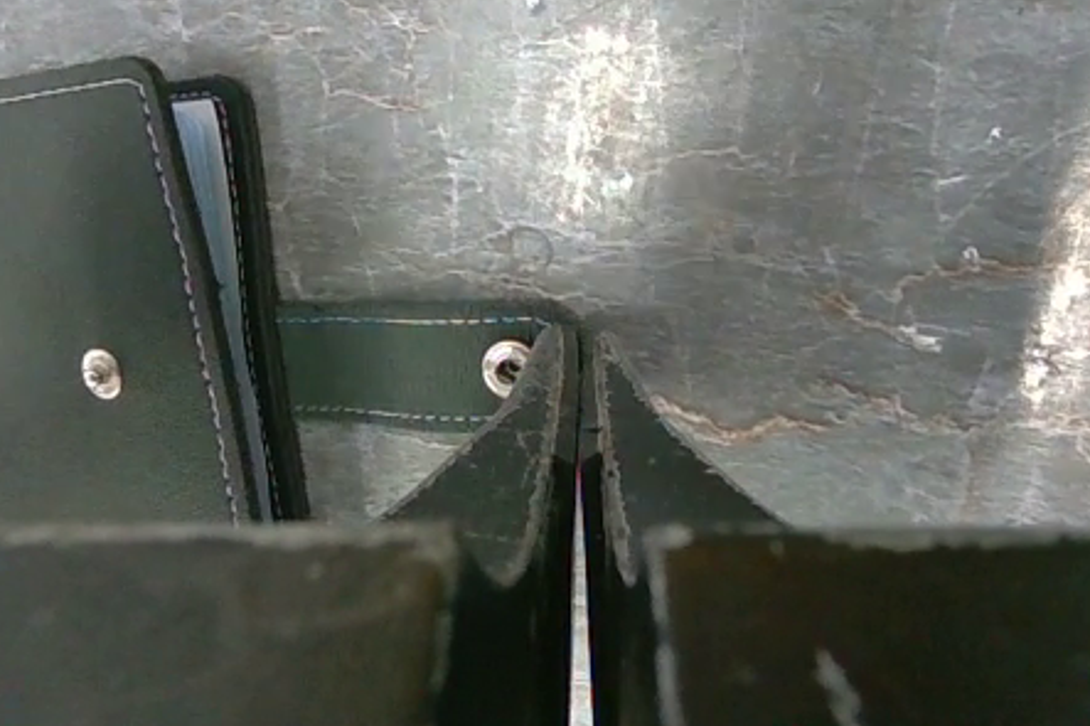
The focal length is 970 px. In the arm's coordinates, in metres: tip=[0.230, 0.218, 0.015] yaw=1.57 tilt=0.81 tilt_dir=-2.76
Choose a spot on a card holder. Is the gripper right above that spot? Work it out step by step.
Card holder: pixel (94, 308)
Spot straight below the gripper: (589, 345)
Offset right in the picture: about -0.083 m
Offset up in the picture: about 0.004 m
Picture right, in the arm's axes = (cos(yaw), sin(yaw)) = (cos(1.57), sin(1.57)) = (0.001, 1.000)
Picture up, in the arm's axes = (-sin(yaw), cos(yaw)) = (-1.000, 0.001)
Move = offset right * picture right + offset up * picture up = -0.083 * (0.001, 1.000) + 0.004 * (-1.000, 0.001) = (-0.004, -0.083) m
Goal = tip + move = (0.230, 0.218) + (-0.004, -0.083) = (0.226, 0.135) m
Length of the move = sqrt((-0.004)^2 + (-0.083)^2) = 0.083 m
Lined up (within 0.02 m)? 0.083 >= 0.02, so no
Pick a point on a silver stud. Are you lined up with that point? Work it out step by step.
Silver stud: pixel (99, 370)
Spot straight below the gripper: (589, 345)
Offset right in the picture: about -0.084 m
Offset up in the picture: about -0.007 m
Picture right, in the arm's axes = (cos(yaw), sin(yaw)) = (cos(1.57), sin(1.57)) = (0.001, 1.000)
Picture up, in the arm's axes = (-sin(yaw), cos(yaw)) = (-1.000, 0.001)
Move = offset right * picture right + offset up * picture up = -0.084 * (0.001, 1.000) + (-0.007) * (-1.000, 0.001) = (0.007, -0.084) m
Goal = tip + move = (0.230, 0.218) + (0.007, -0.084) = (0.237, 0.134) m
Length of the move = sqrt(0.007^2 + (-0.084)^2) = 0.084 m
Lined up (within 0.02 m)? 0.084 >= 0.02, so no
